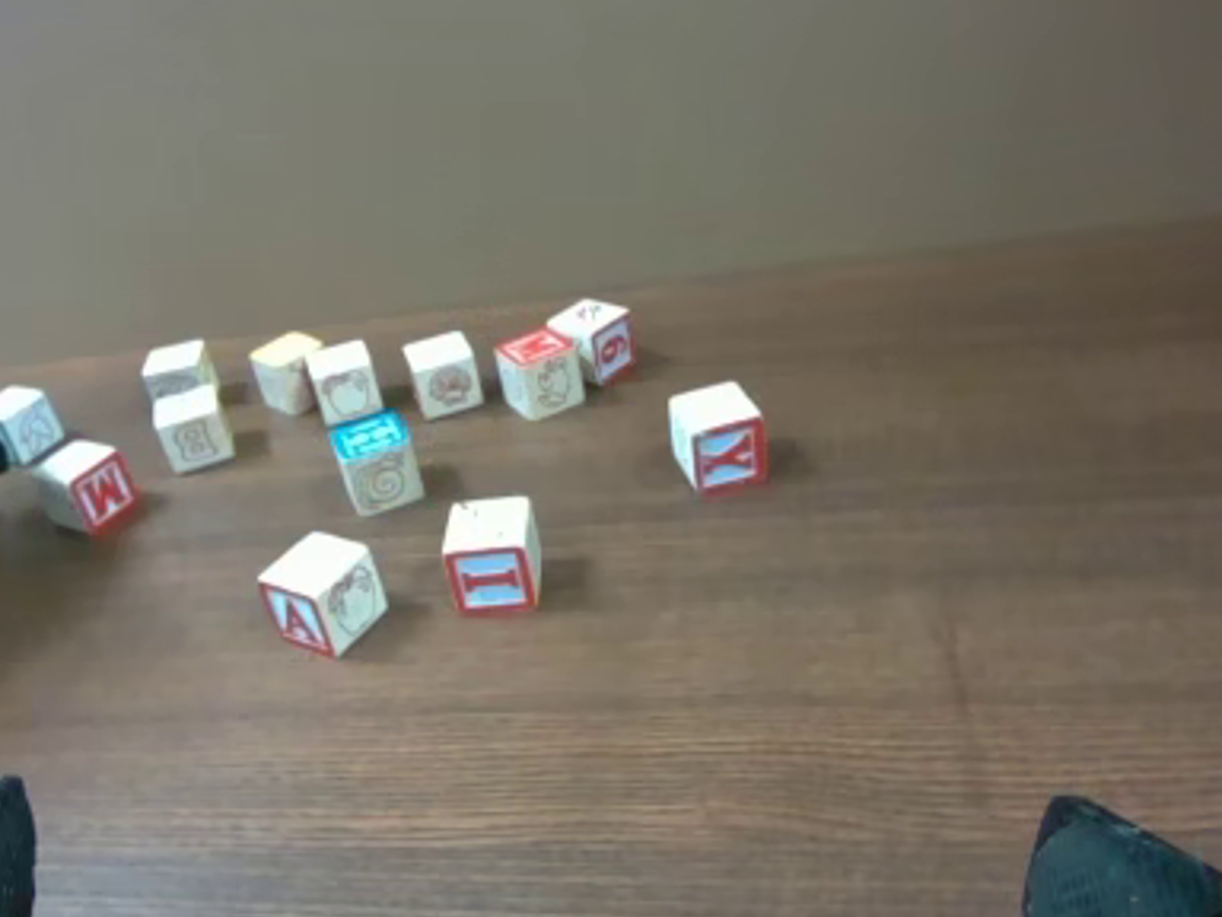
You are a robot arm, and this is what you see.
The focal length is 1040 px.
(1) If the blue-sided cube at (373, 444) were knocked straight sideways toward the closer of the photo's left and right edges, which edge would it head for, left or right?
Solution: left
(2) If a line-scan sensor read this frame column by column starting from the left edge, which would it capture first, the pale cube at (714, 418) or the blue-sided cube at (373, 444)?
Solution: the blue-sided cube
